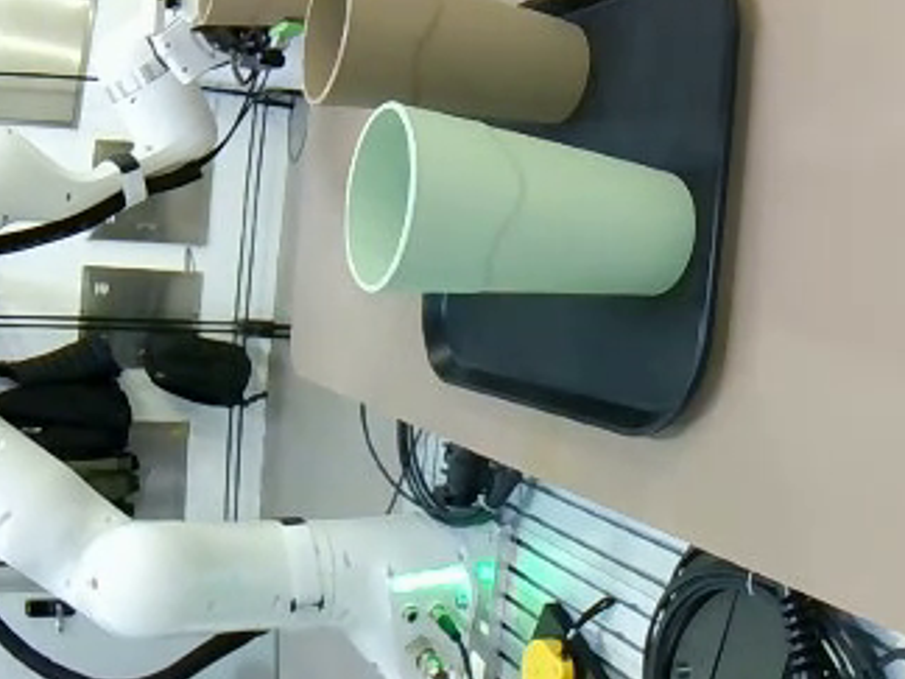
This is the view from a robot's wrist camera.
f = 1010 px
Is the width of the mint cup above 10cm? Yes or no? no
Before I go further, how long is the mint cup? About 17.6cm.
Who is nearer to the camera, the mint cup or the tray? That's the mint cup.
